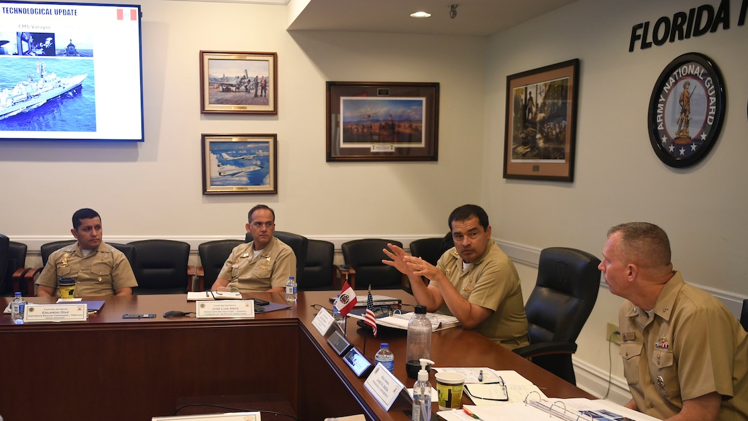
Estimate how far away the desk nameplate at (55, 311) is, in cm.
295.1
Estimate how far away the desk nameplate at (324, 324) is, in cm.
275.6
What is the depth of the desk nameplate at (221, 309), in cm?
311.7
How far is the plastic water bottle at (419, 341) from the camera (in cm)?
233.4
